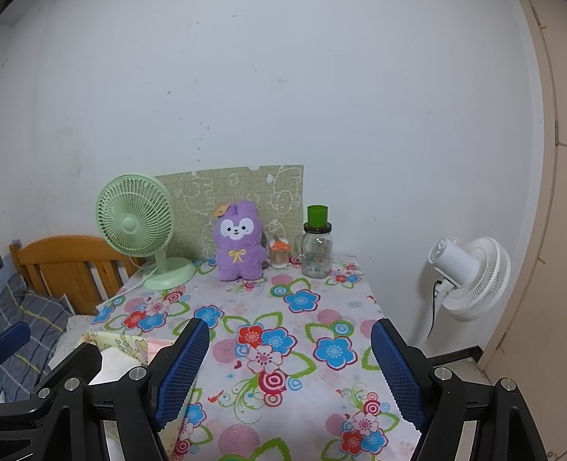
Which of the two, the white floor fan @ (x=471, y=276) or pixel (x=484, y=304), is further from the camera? the white floor fan @ (x=471, y=276)
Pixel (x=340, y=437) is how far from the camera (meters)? 0.249 m
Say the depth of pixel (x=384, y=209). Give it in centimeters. 74.4 cm
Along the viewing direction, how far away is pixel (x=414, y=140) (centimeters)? 66.6 cm
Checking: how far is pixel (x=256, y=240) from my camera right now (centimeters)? 67.6 cm
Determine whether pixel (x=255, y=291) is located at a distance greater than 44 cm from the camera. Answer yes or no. yes
